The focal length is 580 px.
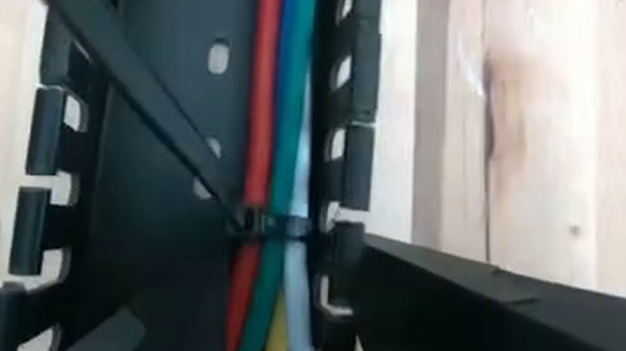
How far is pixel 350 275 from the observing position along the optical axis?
4.12 inches

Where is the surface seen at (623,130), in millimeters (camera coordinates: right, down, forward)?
(73, -11, 148)

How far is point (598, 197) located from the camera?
14.5cm

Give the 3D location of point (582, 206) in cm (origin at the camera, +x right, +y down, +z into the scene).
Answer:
(6.2, 0.7, 14.4)

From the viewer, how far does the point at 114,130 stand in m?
0.119

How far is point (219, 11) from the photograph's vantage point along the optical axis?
4.96 inches

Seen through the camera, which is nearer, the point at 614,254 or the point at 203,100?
the point at 203,100

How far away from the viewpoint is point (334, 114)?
0.119 metres

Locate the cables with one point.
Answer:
(279, 46)

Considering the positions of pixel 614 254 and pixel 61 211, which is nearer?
pixel 61 211

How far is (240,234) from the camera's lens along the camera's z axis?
0.391 ft

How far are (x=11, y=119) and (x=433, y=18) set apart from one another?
10.0cm

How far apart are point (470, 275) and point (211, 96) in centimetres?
7.0

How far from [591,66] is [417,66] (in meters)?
0.043

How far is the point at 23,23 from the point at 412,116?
91mm

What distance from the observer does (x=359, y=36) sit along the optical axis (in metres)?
0.116

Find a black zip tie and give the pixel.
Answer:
(265,218)

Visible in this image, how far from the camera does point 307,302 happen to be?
0.119m

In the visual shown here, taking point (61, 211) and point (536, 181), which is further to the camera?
point (536, 181)
